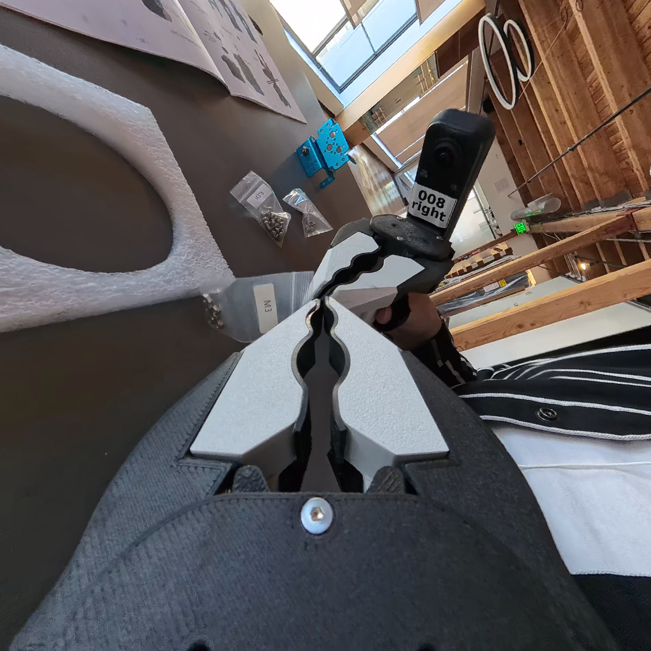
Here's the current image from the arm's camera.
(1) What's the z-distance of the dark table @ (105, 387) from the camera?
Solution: Depth: 4.3 inches.
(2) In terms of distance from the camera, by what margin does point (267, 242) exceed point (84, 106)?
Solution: About 4.0 inches.
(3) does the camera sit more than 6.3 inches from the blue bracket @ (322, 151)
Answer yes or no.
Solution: Yes.
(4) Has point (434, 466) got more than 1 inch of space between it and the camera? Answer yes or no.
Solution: Yes.
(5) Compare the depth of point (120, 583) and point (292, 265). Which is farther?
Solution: That's point (292, 265).
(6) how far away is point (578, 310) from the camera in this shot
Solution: Point (578, 310) sits about 76.5 inches away.
